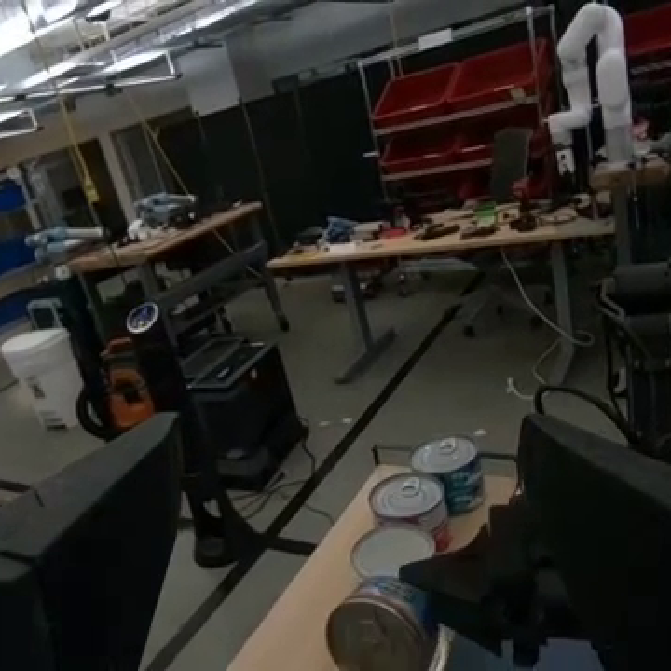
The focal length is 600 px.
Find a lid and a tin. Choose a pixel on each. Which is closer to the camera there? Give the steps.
Lid: at (394, 547), depth ≈ 60.6 cm
Tin: at (446, 459), depth ≈ 72.4 cm
Compare the depths: 60.6 < 72.4
Closer: lid
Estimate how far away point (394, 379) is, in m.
3.41
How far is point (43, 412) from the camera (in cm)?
373.3
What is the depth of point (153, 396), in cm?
219.1
